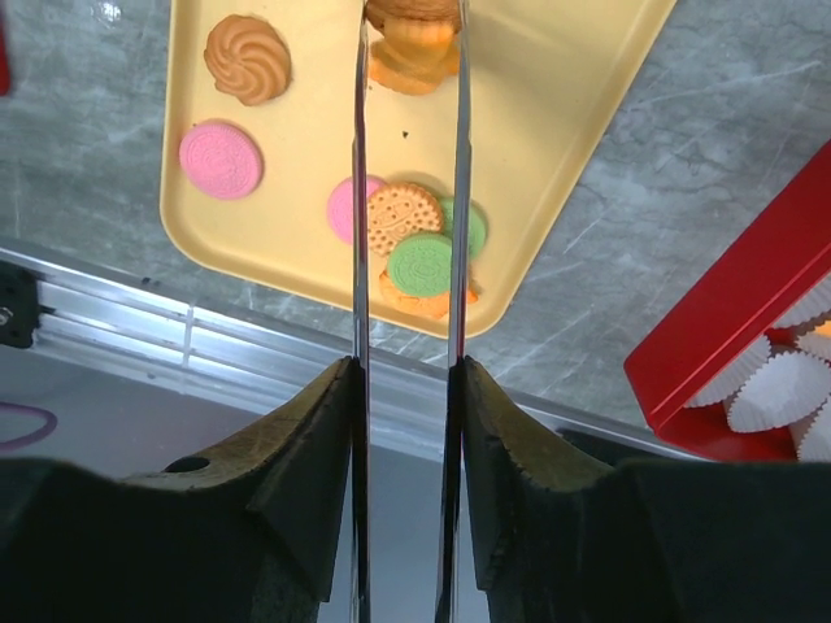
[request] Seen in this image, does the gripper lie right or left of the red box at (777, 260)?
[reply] left
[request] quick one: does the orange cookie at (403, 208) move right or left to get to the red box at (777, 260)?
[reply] right
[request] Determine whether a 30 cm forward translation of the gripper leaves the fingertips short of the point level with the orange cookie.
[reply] no
